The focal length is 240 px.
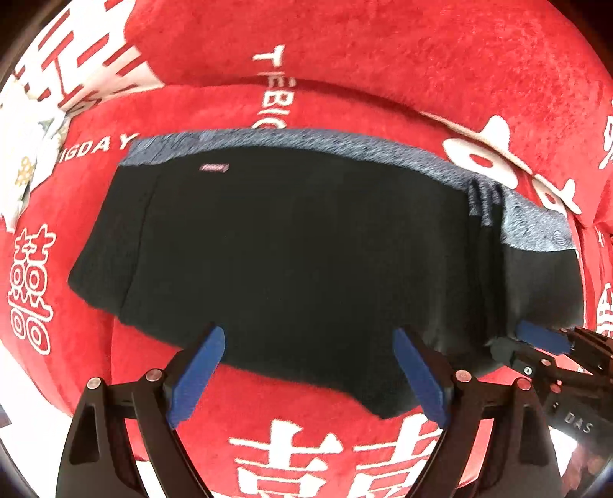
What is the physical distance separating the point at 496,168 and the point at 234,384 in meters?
0.380

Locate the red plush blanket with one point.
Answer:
(345, 57)

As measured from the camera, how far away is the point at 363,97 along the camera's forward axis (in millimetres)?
222

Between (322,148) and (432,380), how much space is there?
0.170 meters

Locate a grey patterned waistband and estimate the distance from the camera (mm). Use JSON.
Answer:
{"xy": [345, 148], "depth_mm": 170}

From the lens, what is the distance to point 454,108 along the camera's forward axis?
0.176 metres

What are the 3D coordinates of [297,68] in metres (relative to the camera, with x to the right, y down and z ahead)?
(-0.010, -0.199, 0.185)

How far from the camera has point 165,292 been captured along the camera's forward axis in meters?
0.156

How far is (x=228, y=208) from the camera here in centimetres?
16.7

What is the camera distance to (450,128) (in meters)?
0.224

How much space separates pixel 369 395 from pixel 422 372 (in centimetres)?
8.3

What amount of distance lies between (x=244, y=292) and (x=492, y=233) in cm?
20.7

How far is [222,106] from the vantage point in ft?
0.714

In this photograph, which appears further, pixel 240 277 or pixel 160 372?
pixel 240 277

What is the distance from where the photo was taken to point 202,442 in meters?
0.145

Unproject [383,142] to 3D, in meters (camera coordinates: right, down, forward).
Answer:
(0.063, -0.098, 0.172)

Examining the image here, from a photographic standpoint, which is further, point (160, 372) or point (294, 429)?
point (294, 429)

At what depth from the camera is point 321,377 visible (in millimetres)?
146
